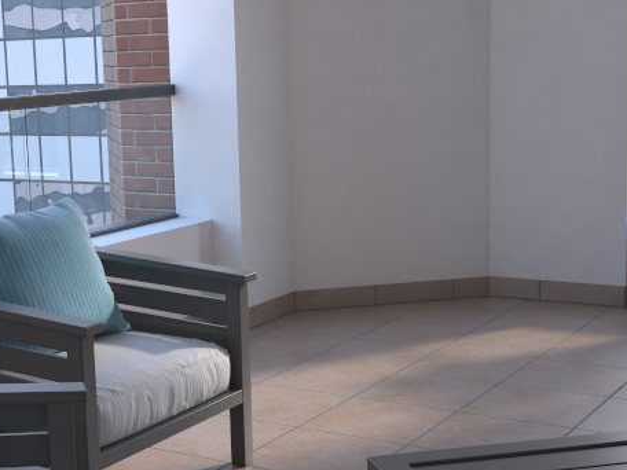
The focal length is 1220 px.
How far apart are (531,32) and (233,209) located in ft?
5.41

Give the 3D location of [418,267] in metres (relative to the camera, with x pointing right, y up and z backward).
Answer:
(0.50, -0.16, -5.97)

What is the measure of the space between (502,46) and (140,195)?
1.88 m

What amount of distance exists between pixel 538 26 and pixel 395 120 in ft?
2.55

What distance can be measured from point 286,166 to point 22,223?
7.76ft

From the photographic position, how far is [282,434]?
157 inches

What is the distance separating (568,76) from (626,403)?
1.96 m

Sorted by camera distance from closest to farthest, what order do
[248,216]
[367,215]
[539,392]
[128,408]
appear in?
[128,408], [539,392], [248,216], [367,215]

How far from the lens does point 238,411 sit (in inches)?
144

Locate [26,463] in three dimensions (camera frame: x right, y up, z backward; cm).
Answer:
(-58, -46, -241)

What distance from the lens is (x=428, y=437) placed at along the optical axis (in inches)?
155

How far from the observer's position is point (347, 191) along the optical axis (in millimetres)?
5818

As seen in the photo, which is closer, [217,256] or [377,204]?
[217,256]

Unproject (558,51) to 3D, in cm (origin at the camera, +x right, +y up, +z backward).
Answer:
(112, 84, -576)

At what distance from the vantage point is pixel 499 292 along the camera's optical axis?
6.07 metres

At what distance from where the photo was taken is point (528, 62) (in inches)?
230

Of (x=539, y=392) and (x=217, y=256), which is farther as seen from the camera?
(x=217, y=256)

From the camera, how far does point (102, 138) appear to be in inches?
198

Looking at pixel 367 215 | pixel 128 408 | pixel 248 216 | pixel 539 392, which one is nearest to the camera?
pixel 128 408

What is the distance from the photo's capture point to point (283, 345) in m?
5.17

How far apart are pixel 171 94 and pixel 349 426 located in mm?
1997

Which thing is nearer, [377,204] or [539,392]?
[539,392]

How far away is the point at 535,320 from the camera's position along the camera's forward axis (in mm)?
5548
